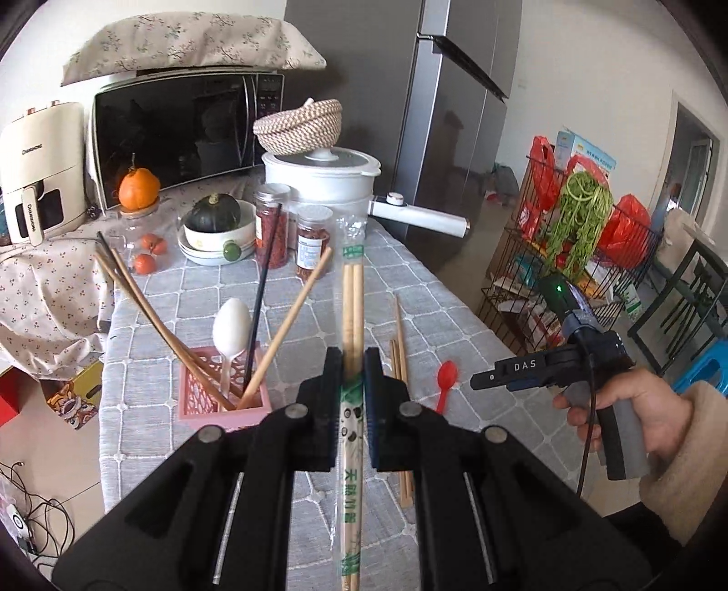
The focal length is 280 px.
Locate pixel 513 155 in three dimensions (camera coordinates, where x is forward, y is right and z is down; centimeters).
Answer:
(224.0, 162.7, -130.8)

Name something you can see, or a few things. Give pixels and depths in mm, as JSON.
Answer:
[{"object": "counter", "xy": [455, 318], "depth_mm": 453}, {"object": "white spoon", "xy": [232, 324], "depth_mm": 226}, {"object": "pink holder", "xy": [223, 400], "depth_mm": 213}]

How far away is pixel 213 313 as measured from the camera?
0.390 m

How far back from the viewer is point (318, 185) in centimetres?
45.1

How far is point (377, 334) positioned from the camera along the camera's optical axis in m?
0.408

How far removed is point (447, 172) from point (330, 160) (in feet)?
1.369

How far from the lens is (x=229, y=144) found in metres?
0.545

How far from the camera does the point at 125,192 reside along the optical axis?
1.108 feet

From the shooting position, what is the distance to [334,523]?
0.631 ft

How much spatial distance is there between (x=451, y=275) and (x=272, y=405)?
102.5 cm

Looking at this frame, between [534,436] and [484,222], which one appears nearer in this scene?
[534,436]

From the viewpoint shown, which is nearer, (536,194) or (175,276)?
(175,276)

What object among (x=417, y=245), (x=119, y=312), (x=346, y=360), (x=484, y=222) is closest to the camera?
(x=346, y=360)

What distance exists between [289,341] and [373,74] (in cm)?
66.2

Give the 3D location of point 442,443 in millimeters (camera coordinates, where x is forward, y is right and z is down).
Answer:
(62, 24, 41)

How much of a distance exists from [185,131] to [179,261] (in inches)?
10.90

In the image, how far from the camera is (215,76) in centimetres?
40.8

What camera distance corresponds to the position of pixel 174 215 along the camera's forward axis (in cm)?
49.0
